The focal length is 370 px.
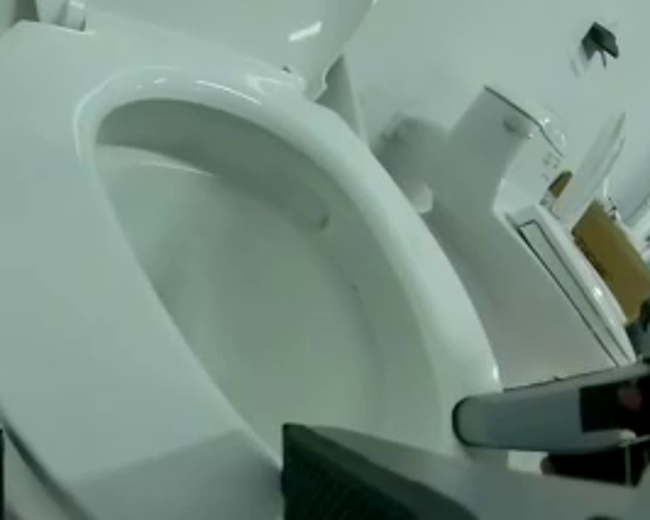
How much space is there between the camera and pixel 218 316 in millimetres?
379

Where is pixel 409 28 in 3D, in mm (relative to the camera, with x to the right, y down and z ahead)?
(246, -555, 885)

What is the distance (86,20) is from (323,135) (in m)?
0.233

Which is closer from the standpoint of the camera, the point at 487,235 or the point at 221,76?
the point at 221,76

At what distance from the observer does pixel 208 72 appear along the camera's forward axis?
0.922ft

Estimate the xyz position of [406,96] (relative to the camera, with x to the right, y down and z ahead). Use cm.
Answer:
(25.4, -45.2, 106.9)

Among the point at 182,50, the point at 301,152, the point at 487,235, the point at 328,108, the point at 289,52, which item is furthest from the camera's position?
the point at 487,235

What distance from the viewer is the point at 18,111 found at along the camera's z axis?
0.128 meters

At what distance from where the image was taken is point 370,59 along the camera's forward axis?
2.953 feet

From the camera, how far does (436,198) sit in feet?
3.514

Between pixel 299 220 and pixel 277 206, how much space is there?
29mm

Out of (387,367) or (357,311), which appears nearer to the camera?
(387,367)

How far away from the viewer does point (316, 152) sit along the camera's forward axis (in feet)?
1.122

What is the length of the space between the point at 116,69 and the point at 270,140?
0.530 ft

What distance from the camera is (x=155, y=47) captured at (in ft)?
0.828

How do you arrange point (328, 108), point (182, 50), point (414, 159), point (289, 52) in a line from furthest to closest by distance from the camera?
point (414, 159) > point (328, 108) > point (289, 52) > point (182, 50)

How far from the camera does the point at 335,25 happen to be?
39.4cm

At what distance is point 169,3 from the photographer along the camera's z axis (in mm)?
274

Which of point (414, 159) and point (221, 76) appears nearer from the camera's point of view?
point (221, 76)

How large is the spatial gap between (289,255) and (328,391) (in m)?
0.150

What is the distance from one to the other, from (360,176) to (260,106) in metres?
0.109

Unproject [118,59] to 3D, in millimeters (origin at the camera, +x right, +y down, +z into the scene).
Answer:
(-133, -147, 211)

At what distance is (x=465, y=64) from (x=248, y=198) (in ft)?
3.269
